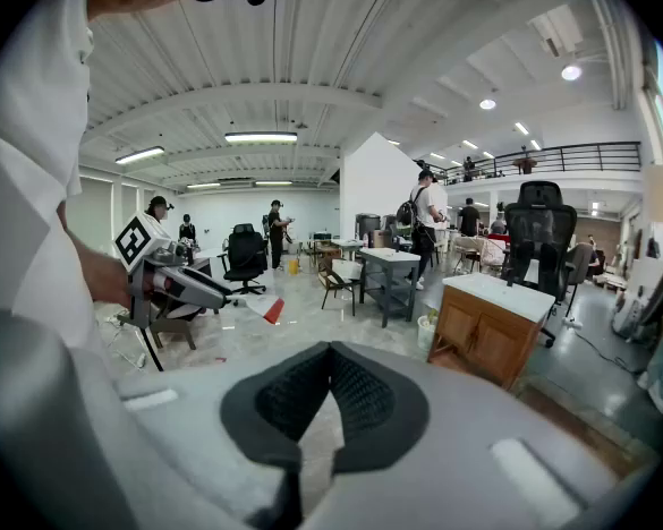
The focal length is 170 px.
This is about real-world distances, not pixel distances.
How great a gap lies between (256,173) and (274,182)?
670 millimetres

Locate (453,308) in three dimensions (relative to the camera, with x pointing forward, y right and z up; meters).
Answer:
(0.934, 0.769, -0.281)

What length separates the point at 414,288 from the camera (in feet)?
5.897

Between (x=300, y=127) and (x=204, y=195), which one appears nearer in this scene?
(x=300, y=127)

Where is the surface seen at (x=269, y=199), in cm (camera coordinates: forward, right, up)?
(536.0, -211.2, 219.7)

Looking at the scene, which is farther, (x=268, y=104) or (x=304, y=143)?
(x=304, y=143)

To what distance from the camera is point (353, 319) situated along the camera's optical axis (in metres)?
2.014

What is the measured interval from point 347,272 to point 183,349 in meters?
2.048

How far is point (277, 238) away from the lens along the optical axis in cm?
380.6

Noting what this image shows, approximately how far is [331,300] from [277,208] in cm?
244.3

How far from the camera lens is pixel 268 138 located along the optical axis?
91.35 inches

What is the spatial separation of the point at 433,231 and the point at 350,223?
5.862 feet

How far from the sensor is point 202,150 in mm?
2796

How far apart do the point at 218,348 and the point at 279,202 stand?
316.9 cm

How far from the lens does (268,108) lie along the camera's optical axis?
187.7cm

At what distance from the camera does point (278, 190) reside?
534.4 cm

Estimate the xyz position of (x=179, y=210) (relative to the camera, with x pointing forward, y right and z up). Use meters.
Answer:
(4.649, -5.331, 1.877)

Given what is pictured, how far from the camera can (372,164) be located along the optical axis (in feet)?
11.989

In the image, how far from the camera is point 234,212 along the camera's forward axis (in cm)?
519.9

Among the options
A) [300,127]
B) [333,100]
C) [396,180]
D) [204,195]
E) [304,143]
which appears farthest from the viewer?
[204,195]

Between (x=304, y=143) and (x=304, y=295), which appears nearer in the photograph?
(x=304, y=295)

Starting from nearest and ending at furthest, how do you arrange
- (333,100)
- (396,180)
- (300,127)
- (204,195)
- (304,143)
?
(333,100)
(300,127)
(304,143)
(396,180)
(204,195)

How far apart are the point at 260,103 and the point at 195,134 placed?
1.523 metres
